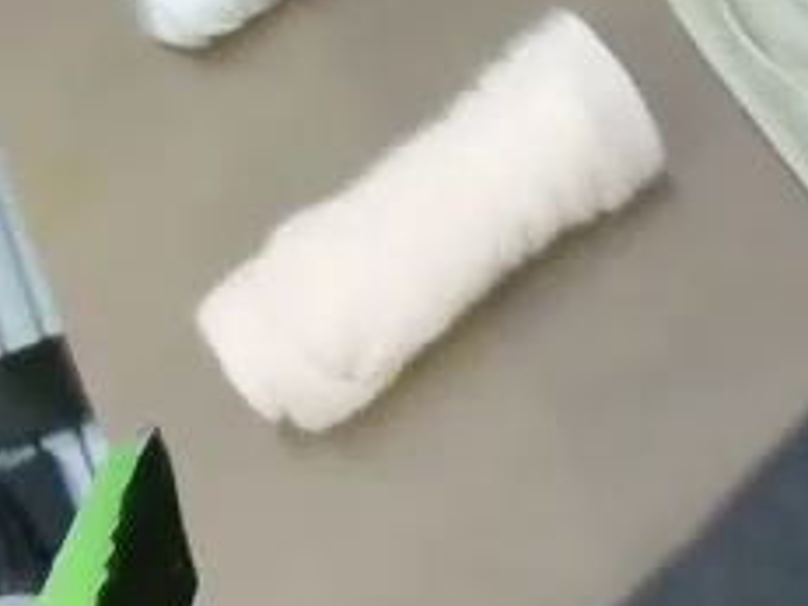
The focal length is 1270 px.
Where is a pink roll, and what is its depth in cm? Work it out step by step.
Location: (550, 141)
Endpoints: (233, 385), (628, 77)
Size in pixels = sqrt((628 - 233)**2 + (385 - 77)**2) = 501 px
Physical size ~ 21.4 cm
Depth = focal length * physical size / size in pixels = 1270 * 21.4 / 501 = 54.2 cm
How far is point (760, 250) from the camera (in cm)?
56.6
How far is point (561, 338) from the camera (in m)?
0.565
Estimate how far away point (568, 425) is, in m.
0.546
